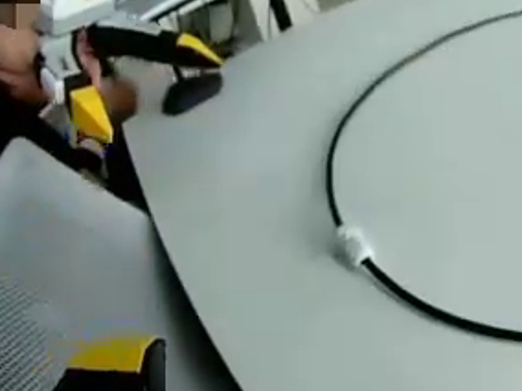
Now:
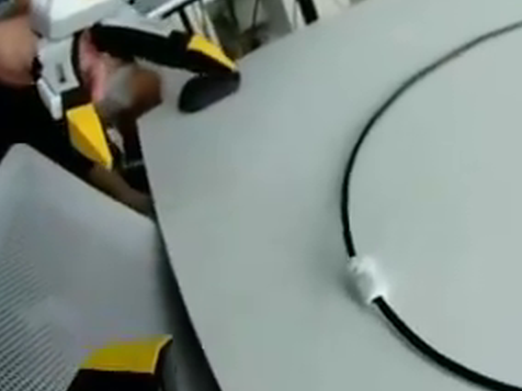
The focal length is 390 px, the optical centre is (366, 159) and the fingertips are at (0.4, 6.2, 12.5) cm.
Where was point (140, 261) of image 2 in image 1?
[135, 250]
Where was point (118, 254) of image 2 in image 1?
[113, 244]
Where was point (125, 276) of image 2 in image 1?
[121, 265]
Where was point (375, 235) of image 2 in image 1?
[360, 209]
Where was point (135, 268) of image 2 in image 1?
[130, 257]
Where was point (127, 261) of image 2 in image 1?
[122, 251]
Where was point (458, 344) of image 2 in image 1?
[443, 297]
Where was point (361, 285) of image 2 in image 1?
[349, 249]
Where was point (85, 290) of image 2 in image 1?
[83, 281]
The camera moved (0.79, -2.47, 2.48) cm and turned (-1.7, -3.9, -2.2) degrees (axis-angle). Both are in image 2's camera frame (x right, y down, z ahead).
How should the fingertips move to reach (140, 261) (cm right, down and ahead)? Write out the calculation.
Match in image 1: (135, 250)
Lens distortion: too large to triangulate
Depth by eye ≈ 29.7 cm
Right of the camera ≈ -20.1 cm
Down from the camera ≈ 9.2 cm
Offset = (right, down, depth) − fingertips = (-20.1, 9.2, 29.7) − (0.4, 6.2, 12.5) = (-20.5, 3.0, 17.2) cm
If I closed now, would that point be between the fingertips? no
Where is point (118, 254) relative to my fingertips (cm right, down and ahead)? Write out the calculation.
Match in image 1: (113, 244)
Lens distortion: too large to triangulate
Depth by eye ≈ 28.1 cm
Right of the camera ≈ -21.5 cm
Down from the camera ≈ 8.3 cm
Offset = (right, down, depth) − fingertips = (-21.5, 8.3, 28.1) − (0.4, 6.2, 12.5) = (-21.9, 2.1, 15.6) cm
If I closed now, would that point be between the fingertips? no
